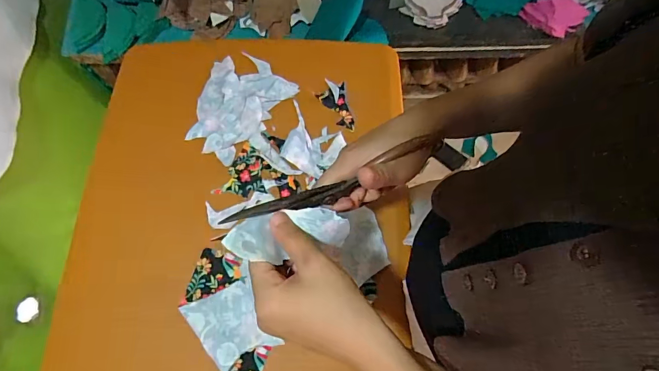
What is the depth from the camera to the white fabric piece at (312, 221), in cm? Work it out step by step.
Edges: (227, 249), (349, 222)
True span across the line of sight ≈ 9.3 cm
Span in pixels = √((349 - 227)² + (249 - 222)²) = 125 px
Focal length ≈ 390 px
Distance from the camera = focal length · true span / span in pixels = 390 · 9.3 / 125 = 29.0 cm
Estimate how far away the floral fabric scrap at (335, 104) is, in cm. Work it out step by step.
Edges: (325, 79), (353, 130)
True span across the line of sight ≈ 9.3 cm
Span in pixels = √((353 - 325)² + (130 - 79)²) = 58 px
Distance from the camera = focal length · true span / span in pixels = 390 · 9.3 / 58 = 62.5 cm
